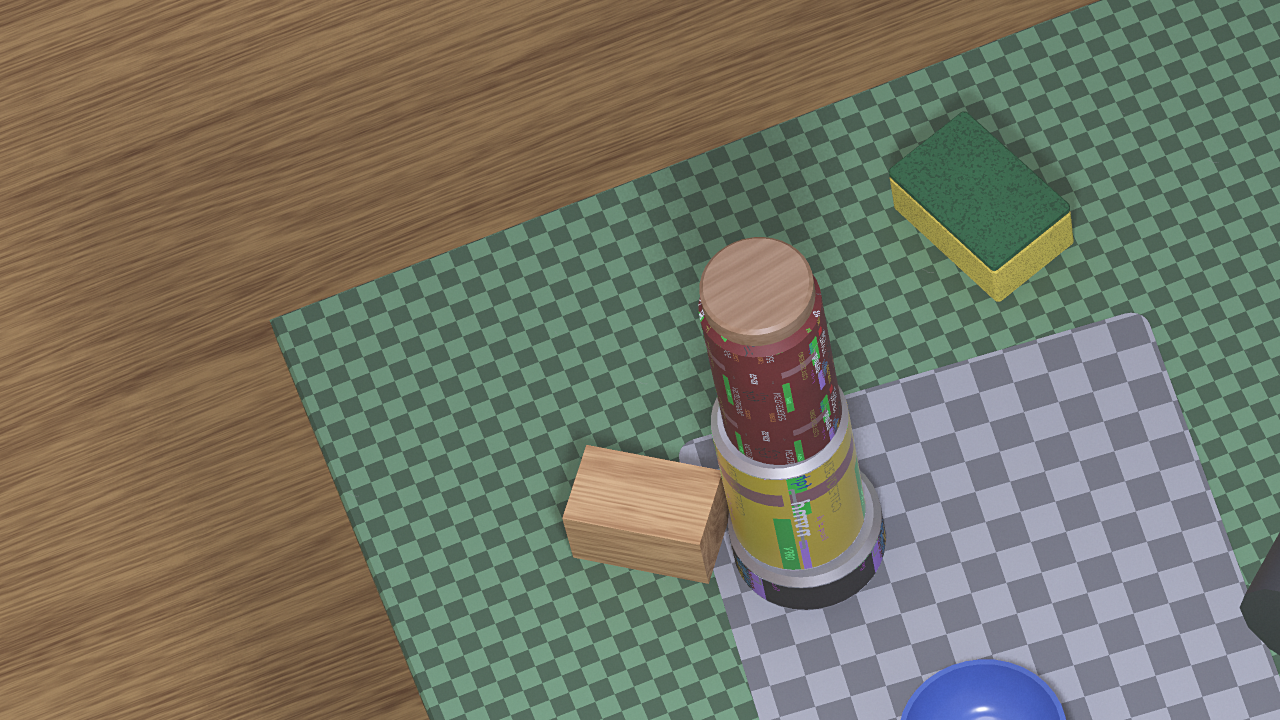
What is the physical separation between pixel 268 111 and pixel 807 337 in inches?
49.13

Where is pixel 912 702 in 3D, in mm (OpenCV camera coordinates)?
(147, 185, 3035)

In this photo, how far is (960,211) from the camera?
3177mm

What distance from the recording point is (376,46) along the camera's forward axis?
4.09 meters

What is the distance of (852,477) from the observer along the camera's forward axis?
303.4 centimetres

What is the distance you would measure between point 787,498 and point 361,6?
118.8 centimetres

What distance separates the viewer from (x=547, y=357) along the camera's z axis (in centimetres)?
321.0

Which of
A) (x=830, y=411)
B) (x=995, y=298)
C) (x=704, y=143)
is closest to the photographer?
(x=830, y=411)

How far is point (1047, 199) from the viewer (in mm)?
3174

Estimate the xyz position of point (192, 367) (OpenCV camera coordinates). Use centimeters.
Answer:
(-31.5, 0.5, 396.9)

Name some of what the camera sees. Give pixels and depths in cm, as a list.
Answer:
- jar (769,351): 288.2 cm
- block (646,514): 309.6 cm

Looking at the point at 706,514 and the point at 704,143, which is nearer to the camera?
the point at 706,514

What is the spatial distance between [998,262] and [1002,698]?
0.856 feet

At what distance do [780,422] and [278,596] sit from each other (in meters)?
0.99

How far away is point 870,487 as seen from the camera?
10.173ft

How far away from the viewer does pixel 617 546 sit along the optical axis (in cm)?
311.2

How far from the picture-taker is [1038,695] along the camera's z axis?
3.04 metres

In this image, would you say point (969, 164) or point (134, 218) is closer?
point (969, 164)
